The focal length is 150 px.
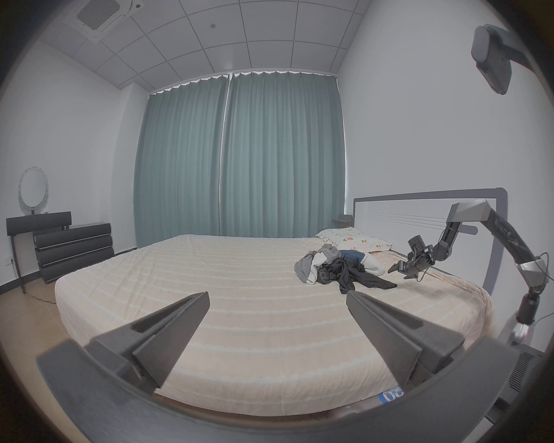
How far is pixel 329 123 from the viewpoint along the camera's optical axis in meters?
1.84

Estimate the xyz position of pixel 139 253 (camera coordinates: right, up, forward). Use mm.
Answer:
(-975, -231, 829)

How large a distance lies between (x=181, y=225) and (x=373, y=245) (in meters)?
2.34

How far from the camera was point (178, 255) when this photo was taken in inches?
35.42

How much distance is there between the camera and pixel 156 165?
1880mm

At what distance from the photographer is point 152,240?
1996mm

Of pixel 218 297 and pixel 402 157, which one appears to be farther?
pixel 402 157

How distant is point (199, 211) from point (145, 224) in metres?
1.08

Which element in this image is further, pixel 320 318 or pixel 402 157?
pixel 402 157

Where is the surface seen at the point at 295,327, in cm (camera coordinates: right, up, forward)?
(5.7, -30.5, 37.4)

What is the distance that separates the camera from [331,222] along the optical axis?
1991 mm

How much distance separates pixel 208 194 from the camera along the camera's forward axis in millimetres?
1928

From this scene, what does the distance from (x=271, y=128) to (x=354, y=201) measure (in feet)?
4.72

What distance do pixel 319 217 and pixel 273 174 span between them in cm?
83.7

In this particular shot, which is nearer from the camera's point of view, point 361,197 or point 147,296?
point 147,296

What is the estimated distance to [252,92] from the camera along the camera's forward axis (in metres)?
1.78

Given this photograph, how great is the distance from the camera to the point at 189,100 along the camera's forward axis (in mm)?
1776

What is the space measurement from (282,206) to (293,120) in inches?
48.26

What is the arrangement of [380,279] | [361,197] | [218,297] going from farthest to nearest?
[361,197] > [380,279] > [218,297]

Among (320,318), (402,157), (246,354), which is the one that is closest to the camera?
(246,354)

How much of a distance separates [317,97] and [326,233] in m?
2.00

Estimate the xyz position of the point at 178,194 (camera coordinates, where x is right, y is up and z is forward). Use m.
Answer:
(-1.416, 0.391, 1.932)

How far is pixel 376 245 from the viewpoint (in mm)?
1026
